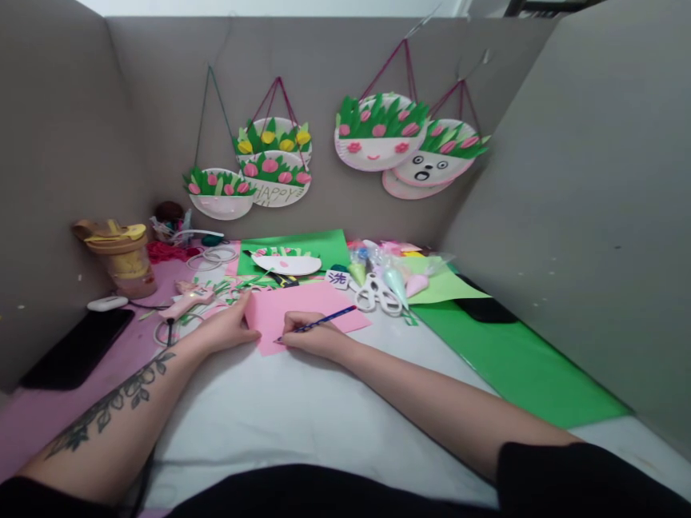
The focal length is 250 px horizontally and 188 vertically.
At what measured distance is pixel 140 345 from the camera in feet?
1.074

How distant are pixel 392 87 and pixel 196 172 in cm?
46.9

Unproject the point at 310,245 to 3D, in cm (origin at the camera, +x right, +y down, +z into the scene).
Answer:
(-9.3, -4.9, 70.5)

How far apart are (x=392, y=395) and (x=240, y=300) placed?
10.31 inches

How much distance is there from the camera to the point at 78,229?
29.5cm

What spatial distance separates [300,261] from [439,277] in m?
0.310

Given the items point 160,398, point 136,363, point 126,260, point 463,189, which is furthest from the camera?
point 463,189

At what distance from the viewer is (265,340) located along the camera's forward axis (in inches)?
15.77

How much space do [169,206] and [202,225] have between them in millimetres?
116

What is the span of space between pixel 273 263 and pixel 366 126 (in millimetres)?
431

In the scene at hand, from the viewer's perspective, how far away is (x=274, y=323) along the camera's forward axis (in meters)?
0.438

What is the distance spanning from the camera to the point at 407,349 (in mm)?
458

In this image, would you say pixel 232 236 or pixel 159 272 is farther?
pixel 232 236

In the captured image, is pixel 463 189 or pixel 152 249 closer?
pixel 152 249

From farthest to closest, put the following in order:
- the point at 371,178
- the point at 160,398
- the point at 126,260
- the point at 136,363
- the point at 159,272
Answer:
1. the point at 371,178
2. the point at 159,272
3. the point at 126,260
4. the point at 136,363
5. the point at 160,398

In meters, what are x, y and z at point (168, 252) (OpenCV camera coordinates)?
(-0.433, -0.017, 0.538)

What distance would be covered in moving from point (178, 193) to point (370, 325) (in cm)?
59.3

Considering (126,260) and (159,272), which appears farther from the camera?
(159,272)

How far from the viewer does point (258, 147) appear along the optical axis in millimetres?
522

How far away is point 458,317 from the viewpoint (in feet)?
1.846

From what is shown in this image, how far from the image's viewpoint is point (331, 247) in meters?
0.707

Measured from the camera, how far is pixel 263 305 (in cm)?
47.2

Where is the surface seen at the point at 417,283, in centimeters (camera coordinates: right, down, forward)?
(14.6, 6.7, 61.4)
